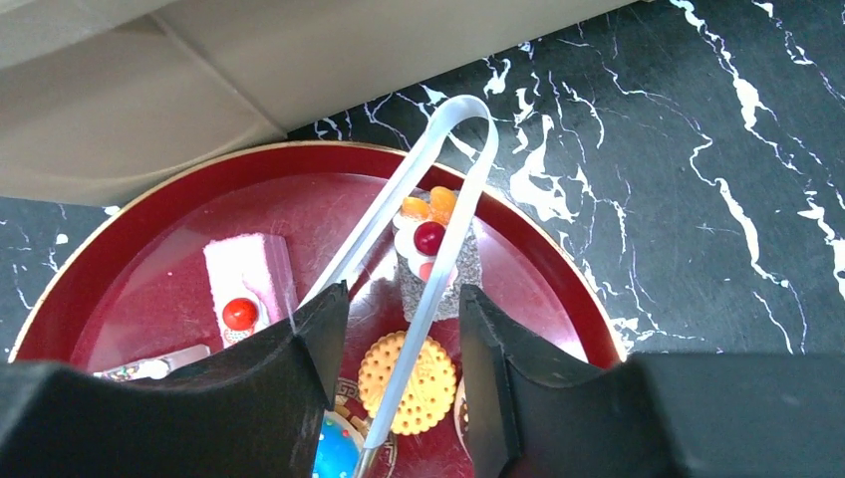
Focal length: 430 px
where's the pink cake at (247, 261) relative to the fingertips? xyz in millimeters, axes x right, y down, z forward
(-69, -10, 40)

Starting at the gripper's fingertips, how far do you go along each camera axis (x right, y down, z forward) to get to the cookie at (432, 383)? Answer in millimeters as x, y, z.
(13, 50, 59)

